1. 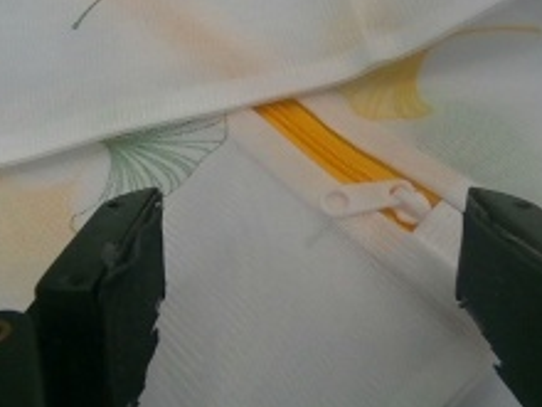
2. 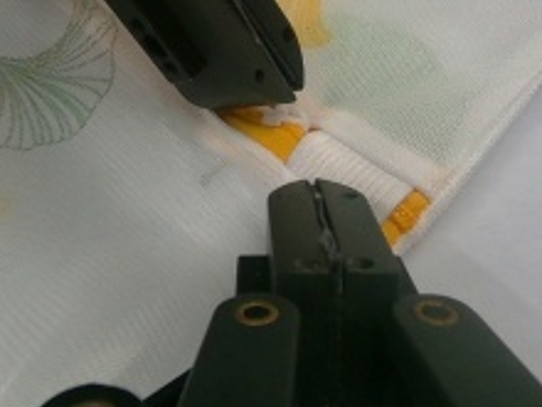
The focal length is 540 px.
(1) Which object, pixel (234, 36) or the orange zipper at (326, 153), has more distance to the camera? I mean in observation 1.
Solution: Pixel (234, 36).
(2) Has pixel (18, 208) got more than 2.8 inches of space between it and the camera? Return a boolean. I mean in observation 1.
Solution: True
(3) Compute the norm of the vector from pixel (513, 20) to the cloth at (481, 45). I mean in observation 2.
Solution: 0.4 inches.
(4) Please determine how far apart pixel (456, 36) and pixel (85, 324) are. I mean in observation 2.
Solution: 4.2 inches.
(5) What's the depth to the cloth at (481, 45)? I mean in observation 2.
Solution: 4.9 inches.
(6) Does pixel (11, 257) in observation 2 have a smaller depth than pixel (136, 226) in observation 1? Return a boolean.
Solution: False
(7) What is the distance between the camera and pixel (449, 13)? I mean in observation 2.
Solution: 5.1 inches.
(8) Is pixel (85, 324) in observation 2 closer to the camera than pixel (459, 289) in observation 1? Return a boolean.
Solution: False
